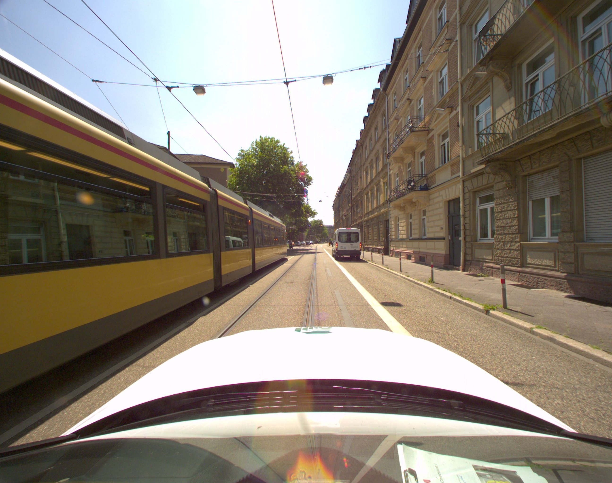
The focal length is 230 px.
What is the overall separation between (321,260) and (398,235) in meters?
6.82

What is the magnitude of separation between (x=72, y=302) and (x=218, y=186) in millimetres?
5102

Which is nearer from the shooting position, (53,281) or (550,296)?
(53,281)

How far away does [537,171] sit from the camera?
6.79 meters

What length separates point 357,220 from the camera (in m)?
36.6

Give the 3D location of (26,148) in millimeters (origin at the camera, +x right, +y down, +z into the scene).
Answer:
(-2678, -851, 2158)

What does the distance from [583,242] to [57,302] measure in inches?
392

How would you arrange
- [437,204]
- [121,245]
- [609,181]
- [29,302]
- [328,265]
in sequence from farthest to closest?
[328,265] > [437,204] > [609,181] > [121,245] > [29,302]

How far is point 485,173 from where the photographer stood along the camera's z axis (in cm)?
770

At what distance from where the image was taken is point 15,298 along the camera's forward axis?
2.00 meters

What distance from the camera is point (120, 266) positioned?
10.2 feet

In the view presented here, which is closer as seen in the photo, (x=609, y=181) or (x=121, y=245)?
(x=121, y=245)

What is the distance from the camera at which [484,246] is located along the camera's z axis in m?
8.93

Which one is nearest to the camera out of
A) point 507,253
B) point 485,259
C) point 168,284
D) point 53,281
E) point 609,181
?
point 53,281

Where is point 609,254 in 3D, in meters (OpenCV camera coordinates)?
(6.72, 0.31, 5.14)

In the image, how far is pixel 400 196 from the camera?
15.9m

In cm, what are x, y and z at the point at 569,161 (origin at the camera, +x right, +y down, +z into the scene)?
(667, -200, 589)

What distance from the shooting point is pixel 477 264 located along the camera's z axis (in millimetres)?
9278

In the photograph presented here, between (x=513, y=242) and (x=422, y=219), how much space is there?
23.5ft

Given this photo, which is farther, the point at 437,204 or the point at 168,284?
the point at 437,204

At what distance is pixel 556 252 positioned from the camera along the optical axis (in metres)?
6.26

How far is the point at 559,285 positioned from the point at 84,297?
985 centimetres

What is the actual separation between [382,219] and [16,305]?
2288cm
